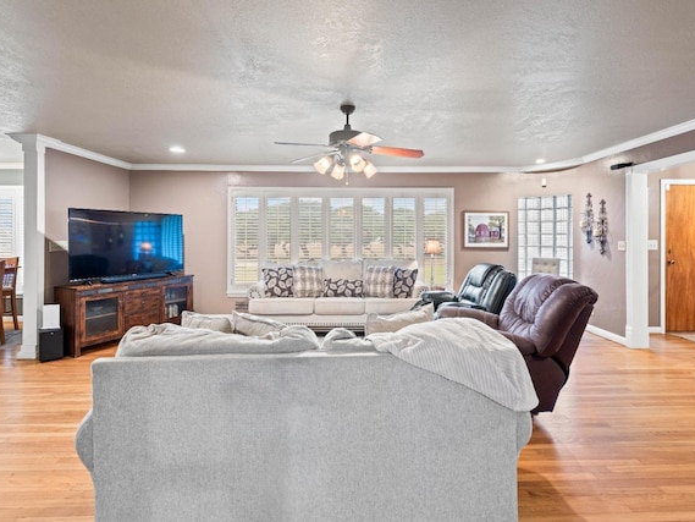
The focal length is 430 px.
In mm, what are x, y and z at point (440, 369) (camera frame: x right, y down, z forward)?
(384, 449, 1758)

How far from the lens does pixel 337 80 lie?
127 inches

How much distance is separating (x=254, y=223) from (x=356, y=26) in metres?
4.94

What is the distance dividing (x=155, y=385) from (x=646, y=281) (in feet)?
18.9

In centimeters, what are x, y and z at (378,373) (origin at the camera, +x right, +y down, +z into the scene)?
(13, 47, 177)

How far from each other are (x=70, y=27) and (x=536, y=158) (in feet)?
19.1

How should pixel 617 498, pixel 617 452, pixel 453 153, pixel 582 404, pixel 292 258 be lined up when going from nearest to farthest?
pixel 617 498 < pixel 617 452 < pixel 582 404 < pixel 453 153 < pixel 292 258

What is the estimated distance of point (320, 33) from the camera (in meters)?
2.51

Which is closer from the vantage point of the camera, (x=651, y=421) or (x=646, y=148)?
(x=651, y=421)

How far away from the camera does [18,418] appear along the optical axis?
3.28m

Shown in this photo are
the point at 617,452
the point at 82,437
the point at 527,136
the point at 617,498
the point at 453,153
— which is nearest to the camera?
the point at 82,437

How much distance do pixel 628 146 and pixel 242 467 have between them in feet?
19.0

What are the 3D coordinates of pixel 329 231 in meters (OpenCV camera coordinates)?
(-0.30, -0.48, 7.06)

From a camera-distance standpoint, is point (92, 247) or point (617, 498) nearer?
point (617, 498)

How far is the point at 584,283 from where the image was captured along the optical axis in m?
6.25

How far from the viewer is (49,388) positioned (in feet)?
13.0

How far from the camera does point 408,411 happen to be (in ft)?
5.81

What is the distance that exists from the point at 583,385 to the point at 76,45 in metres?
4.74

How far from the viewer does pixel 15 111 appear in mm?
4129

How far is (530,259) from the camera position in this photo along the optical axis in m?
7.06

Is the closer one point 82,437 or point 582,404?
point 82,437

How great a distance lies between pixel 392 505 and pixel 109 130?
4.76m

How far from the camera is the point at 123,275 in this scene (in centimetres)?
584
